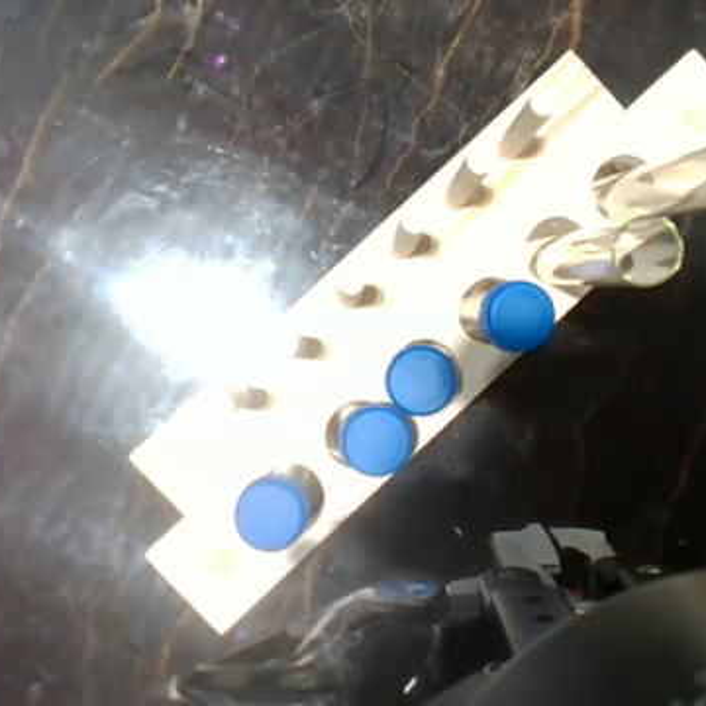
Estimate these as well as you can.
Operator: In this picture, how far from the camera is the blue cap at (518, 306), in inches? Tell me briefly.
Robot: The blue cap at (518, 306) has a depth from the camera of 10.0 inches.
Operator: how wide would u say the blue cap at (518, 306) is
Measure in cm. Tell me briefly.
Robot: In reality, the blue cap at (518, 306) is 2.1 centimeters wide.
